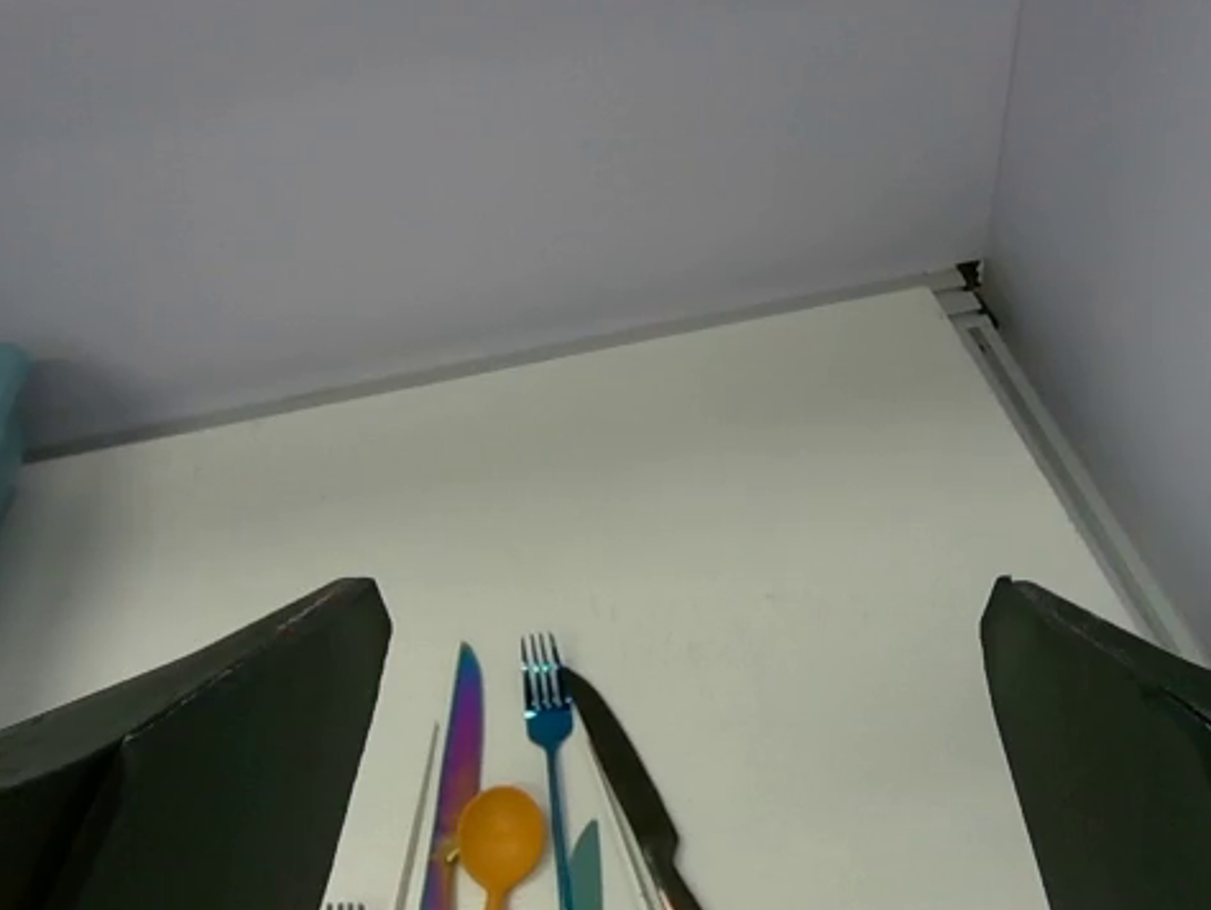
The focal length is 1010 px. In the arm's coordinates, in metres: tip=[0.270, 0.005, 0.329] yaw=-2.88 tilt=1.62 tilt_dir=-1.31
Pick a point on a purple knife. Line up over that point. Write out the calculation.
Purple knife: at (466, 727)
Going straight down, the gripper lands: below the image
Error right in the image ≈ -0.144 m
Error up in the image ≈ 0.169 m
Image right, in the arm's axes = (cos(yaw), sin(yaw)) = (cos(-2.88), sin(-2.88)) = (-0.966, -0.259)
Image up, in the arm's axes = (-sin(yaw), cos(yaw)) = (0.259, -0.966)
Move = error right · image right + error up · image up = -0.144 · (-0.966, -0.259) + 0.169 · (0.259, -0.966) = (0.183, -0.126) m
Goal = tip + move = (0.270, 0.005) + (0.183, -0.126) = (0.453, -0.121) m
Length of the move = √(0.183² + (-0.126)²) = 0.222 m
Lined up already (within 0.02 m)? 0.222 ≥ 0.02, so no
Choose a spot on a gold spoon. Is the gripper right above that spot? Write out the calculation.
Gold spoon: at (499, 824)
Going straight down, the gripper lands: below the image
Error right in the image ≈ -0.118 m
Error up in the image ≈ 0.113 m
Image right, in the arm's axes = (cos(yaw), sin(yaw)) = (cos(-2.88), sin(-2.88)) = (-0.966, -0.259)
Image up, in the arm's axes = (-sin(yaw), cos(yaw)) = (0.259, -0.966)
Move = error right · image right + error up · image up = -0.118 · (-0.966, -0.259) + 0.113 · (0.259, -0.966) = (0.143, -0.079) m
Goal = tip + move = (0.270, 0.005) + (0.143, -0.079) = (0.413, -0.074) m
Length of the move = √(0.143² + (-0.079)²) = 0.163 m
Lined up (within 0.02 m)? 0.163 ≥ 0.02, so no
